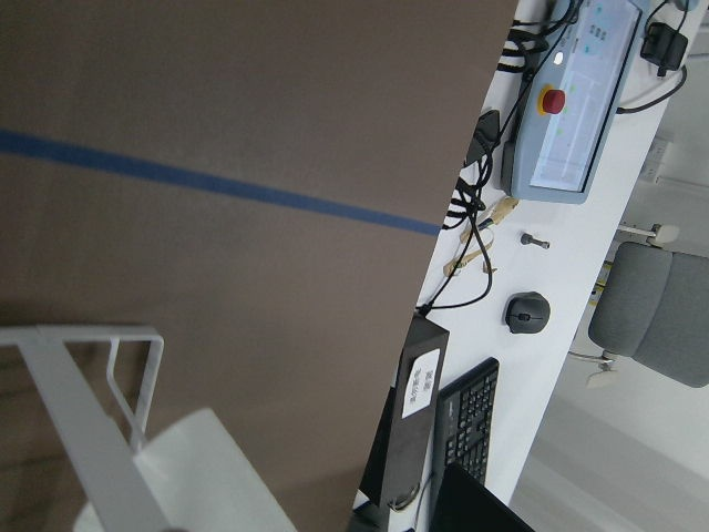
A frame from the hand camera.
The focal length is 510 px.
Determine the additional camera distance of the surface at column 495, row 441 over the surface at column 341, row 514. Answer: 18.0 in
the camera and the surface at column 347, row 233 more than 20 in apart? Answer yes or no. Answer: No
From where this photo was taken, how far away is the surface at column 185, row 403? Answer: 13.7 in
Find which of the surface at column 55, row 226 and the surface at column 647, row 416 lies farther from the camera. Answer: The surface at column 647, row 416
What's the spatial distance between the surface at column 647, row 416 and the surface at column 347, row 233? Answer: 85.2 in
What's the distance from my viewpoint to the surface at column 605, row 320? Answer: 75.1 in
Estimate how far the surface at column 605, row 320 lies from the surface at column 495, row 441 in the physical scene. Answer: 45.2 in
